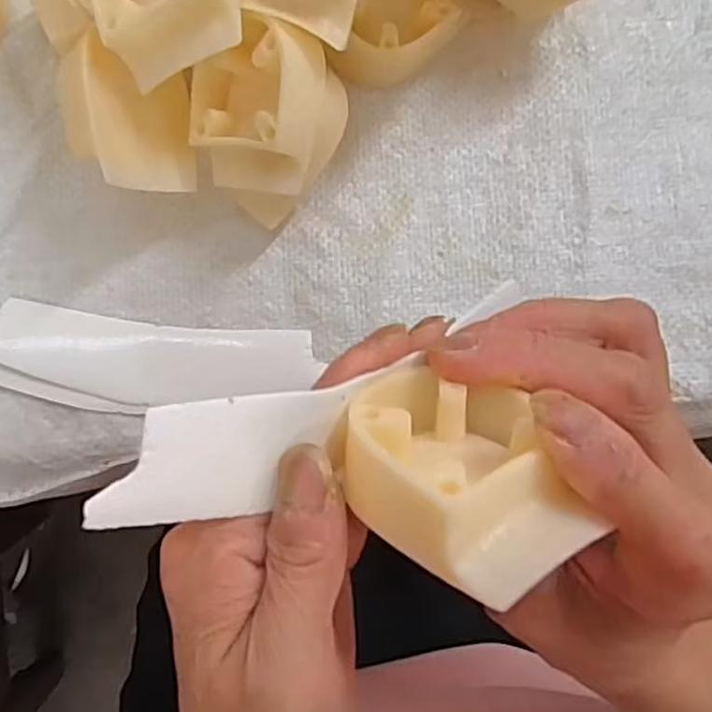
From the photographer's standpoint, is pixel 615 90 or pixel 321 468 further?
pixel 615 90

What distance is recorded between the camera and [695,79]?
313 millimetres

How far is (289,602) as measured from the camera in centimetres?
15.4

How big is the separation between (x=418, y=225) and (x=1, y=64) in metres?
0.20

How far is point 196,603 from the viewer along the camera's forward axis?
0.16 metres

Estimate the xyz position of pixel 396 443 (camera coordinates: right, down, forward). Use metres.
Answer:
(0.009, 0.021, 0.161)

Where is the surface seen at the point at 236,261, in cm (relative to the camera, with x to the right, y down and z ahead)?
(-5.3, -4.1, 28.6)

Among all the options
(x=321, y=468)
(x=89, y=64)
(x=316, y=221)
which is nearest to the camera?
(x=321, y=468)

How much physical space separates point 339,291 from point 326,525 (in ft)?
0.49

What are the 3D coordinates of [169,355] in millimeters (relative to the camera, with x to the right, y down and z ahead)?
(-80, -1, 276)

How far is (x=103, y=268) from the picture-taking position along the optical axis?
0.28 m

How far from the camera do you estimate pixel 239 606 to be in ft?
0.52

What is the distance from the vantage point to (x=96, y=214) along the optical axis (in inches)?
11.05

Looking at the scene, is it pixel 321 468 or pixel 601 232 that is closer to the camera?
pixel 321 468

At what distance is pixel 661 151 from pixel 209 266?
0.21 metres

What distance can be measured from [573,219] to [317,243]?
114 mm

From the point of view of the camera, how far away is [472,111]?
30.3cm

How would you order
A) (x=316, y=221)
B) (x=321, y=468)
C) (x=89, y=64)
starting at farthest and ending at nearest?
(x=316, y=221)
(x=89, y=64)
(x=321, y=468)

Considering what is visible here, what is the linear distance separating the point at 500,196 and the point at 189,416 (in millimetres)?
203

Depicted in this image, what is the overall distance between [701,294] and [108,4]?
0.879ft

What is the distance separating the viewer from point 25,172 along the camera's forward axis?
0.28 meters

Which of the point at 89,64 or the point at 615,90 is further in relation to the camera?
the point at 615,90

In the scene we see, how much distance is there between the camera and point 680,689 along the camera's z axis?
0.22 m
